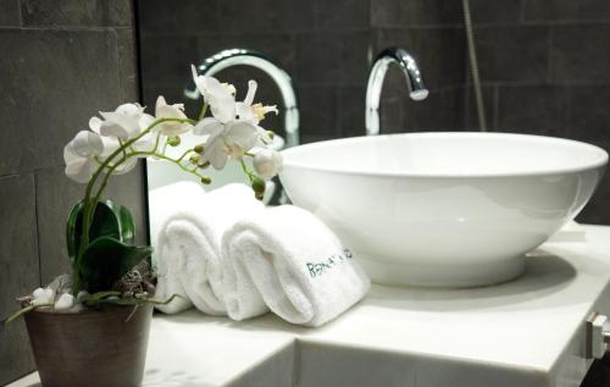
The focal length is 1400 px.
Looking at this picture, how long is the potted orchid plant?
My estimate is 1.1 ft.

Camera-to-ceramic flower pot near (90,346) range?
It's about 4.3 ft away.

